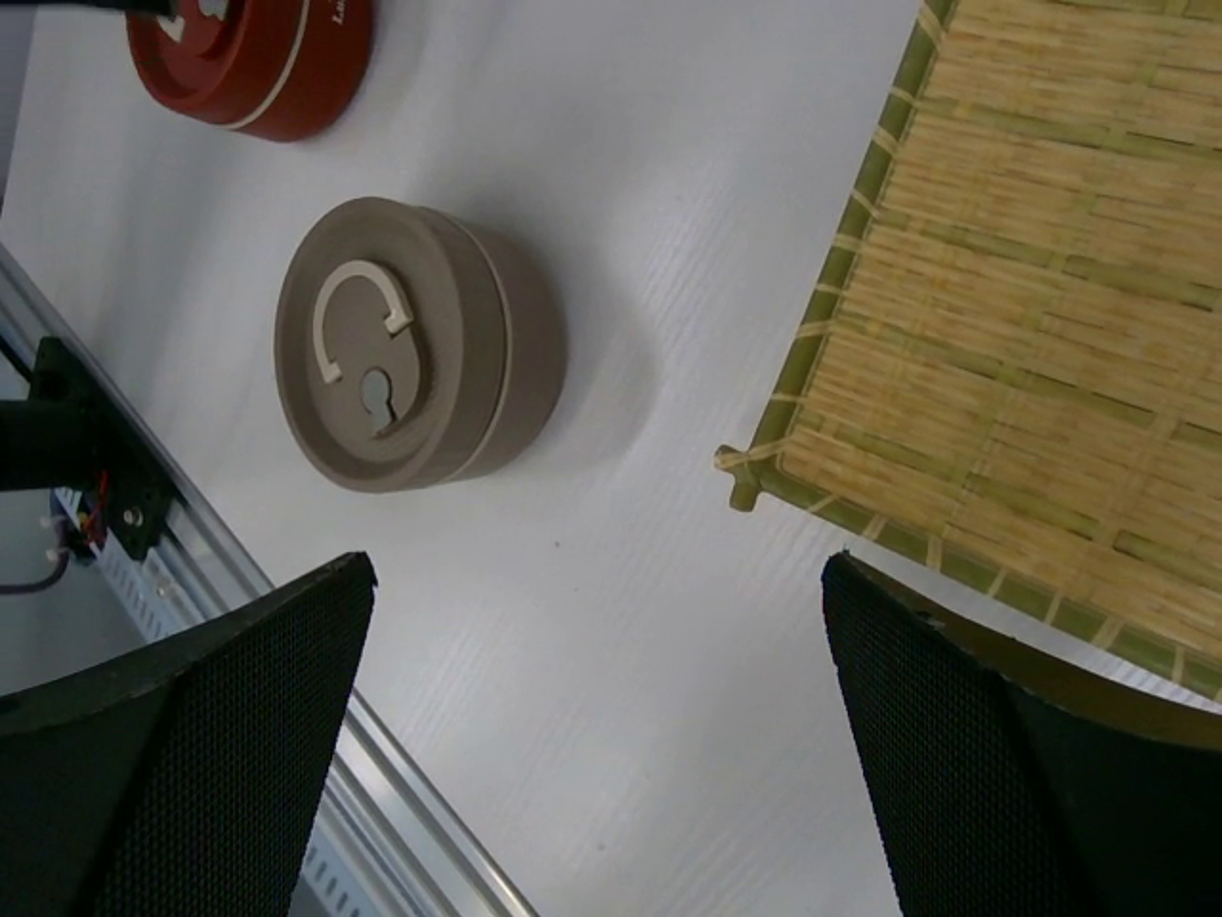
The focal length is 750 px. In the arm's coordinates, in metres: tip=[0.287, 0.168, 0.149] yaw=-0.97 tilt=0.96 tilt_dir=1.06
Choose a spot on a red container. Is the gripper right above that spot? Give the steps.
Red container: pixel (249, 67)
Spot straight below the gripper: (801, 506)
Gap right in the image ~ -0.238 m
Gap up in the image ~ 0.187 m
Image right, in the arm's axes = (cos(yaw), sin(yaw)) = (cos(-0.97), sin(-0.97)) = (0.565, -0.825)
Image up, in the arm's axes = (-sin(yaw), cos(yaw)) = (0.825, 0.565)
Move = gap right * image right + gap up * image up = -0.238 * (0.565, -0.825) + 0.187 * (0.825, 0.565) = (0.020, 0.302) m
Target = tip + move = (0.287, 0.168) + (0.020, 0.302) = (0.307, 0.470) m
Length of the move = sqrt(0.020**2 + 0.302**2) = 0.303 m
Lined up (within 0.02 m)? 0.303 >= 0.02, so no
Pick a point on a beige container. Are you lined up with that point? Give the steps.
Beige container: pixel (411, 344)
Spot straight below the gripper: (801, 506)
Gap right in the image ~ -0.130 m
Gap up in the image ~ 0.058 m
Image right, in the arm's axes = (cos(yaw), sin(yaw)) = (cos(-0.97), sin(-0.97)) = (0.565, -0.825)
Image up, in the arm's axes = (-sin(yaw), cos(yaw)) = (0.825, 0.565)
Move = gap right * image right + gap up * image up = -0.130 * (0.565, -0.825) + 0.058 * (0.825, 0.565) = (-0.026, 0.140) m
Target = tip + move = (0.287, 0.168) + (-0.026, 0.140) = (0.261, 0.308) m
Length of the move = sqrt((-0.026)**2 + 0.140**2) = 0.142 m
Lined up (within 0.02 m)? 0.142 >= 0.02, so no
